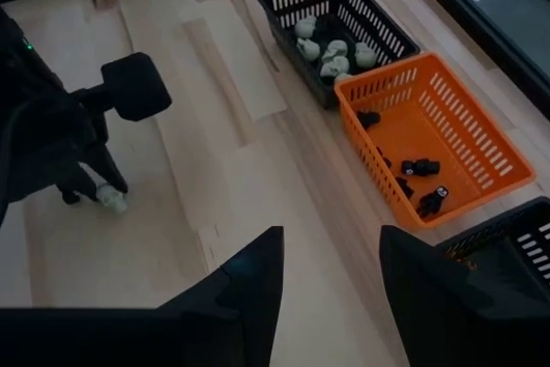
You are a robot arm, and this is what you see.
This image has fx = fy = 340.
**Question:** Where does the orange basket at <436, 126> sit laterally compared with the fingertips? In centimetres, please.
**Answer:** Right by 13.3 centimetres.

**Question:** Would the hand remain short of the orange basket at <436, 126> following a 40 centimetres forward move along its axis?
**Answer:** No.

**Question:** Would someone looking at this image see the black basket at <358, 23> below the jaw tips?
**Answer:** No.

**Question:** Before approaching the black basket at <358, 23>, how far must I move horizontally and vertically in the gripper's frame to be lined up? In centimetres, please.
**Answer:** Right by 6.1 centimetres, up by 9.3 centimetres.

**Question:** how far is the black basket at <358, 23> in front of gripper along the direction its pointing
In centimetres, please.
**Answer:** 33.9 centimetres.

